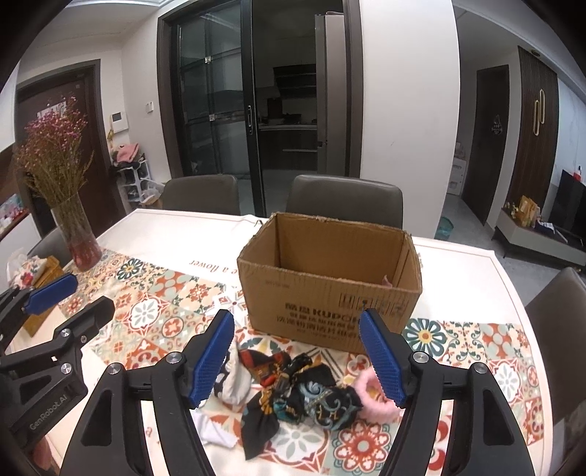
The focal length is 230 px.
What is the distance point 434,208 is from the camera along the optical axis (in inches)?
49.86

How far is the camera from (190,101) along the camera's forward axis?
4.493ft

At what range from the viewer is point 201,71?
1.19 metres

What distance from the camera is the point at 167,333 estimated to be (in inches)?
13.94

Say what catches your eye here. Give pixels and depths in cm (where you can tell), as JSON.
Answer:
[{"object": "pink fluffy band", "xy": [370, 397]}, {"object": "box", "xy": [329, 289], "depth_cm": 25.3}]

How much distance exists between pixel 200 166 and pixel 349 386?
195.0cm

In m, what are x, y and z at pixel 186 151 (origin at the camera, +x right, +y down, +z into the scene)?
(-0.948, -0.872, 1.637)

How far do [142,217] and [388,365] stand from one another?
100.2 centimetres

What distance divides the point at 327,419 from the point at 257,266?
20.5cm

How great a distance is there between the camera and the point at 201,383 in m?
0.07

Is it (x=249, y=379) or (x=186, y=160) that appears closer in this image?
(x=249, y=379)

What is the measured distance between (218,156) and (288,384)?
1.75 metres

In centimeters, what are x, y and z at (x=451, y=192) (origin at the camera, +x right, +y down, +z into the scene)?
(240.0, -93.6, 281.6)

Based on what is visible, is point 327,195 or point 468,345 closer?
point 468,345

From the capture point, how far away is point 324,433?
22.4cm

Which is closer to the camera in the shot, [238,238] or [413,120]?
[238,238]

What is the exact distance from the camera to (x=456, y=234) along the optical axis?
1931 mm

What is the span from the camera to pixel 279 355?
0.32m
